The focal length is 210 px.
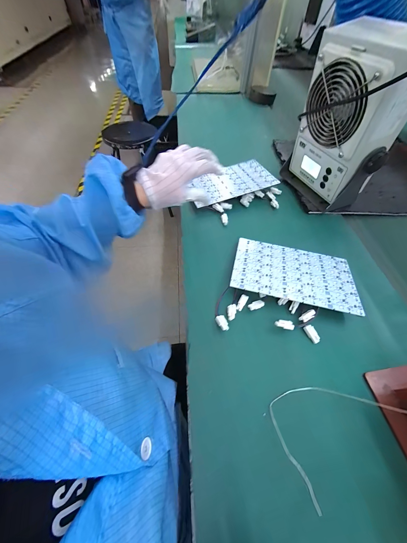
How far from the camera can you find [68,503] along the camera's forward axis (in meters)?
0.165

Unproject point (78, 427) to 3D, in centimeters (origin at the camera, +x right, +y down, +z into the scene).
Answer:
(-9.6, 12.0, 15.8)

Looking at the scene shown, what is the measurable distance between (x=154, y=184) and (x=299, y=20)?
7.002 ft

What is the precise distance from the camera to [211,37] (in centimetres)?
157.6

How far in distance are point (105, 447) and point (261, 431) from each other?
18.5 cm

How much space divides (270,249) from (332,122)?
9.45 inches

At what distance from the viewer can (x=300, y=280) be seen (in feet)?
1.080

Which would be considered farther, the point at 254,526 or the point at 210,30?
the point at 210,30

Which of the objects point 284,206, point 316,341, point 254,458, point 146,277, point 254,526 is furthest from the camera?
point 146,277

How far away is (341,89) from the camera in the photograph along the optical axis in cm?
33.1

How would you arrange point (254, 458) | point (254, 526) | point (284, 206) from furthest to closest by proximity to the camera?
point (284, 206)
point (254, 458)
point (254, 526)

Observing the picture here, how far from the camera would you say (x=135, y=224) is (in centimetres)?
32.6

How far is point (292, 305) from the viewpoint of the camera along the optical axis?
31.7 cm

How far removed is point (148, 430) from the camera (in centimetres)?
23.9

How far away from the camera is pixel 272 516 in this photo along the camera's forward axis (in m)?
0.200

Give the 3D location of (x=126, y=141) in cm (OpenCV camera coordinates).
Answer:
(-44.3, -74.5, 117.8)

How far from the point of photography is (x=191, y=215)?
441 millimetres

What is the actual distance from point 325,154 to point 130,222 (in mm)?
402

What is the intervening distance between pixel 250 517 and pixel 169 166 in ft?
1.412

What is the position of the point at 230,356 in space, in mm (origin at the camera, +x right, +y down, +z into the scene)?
(42, 134, 324)

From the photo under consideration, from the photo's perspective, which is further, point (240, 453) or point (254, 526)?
point (240, 453)

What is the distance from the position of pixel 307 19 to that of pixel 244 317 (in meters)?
2.288

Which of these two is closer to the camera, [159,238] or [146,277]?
[146,277]
